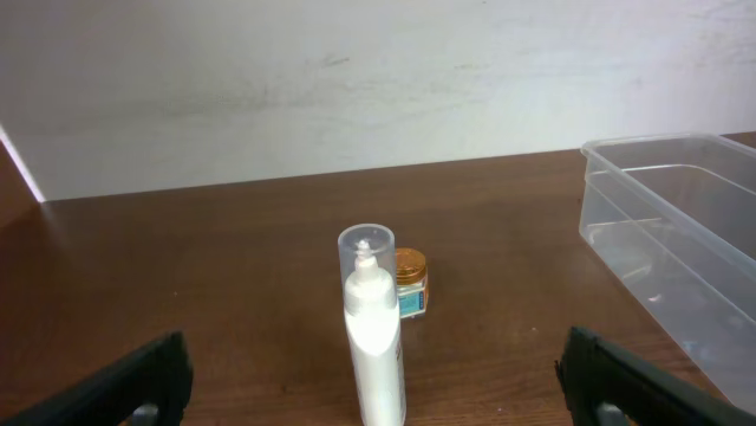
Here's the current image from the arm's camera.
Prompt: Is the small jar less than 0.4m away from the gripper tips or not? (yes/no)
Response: yes

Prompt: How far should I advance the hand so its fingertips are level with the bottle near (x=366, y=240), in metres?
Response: Along where the gripper points, the separation between its tips and the bottle near (x=366, y=240) is 0.096m.

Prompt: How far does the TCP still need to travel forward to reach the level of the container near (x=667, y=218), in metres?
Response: Only counting the approach direction, the container near (x=667, y=218) is forward of the fingertip plane by 0.177m.

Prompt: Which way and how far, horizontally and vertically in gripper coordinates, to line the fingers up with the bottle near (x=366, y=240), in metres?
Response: To center the bottle near (x=366, y=240) on the tool axis, the gripper moves 0.005m left and 0.024m down.

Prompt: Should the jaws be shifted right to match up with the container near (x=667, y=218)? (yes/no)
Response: yes

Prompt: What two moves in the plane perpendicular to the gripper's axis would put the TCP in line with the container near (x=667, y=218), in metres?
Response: Aligning the claw with the container near (x=667, y=218) in the end effector's frame takes 0.211m right and 0.052m down.

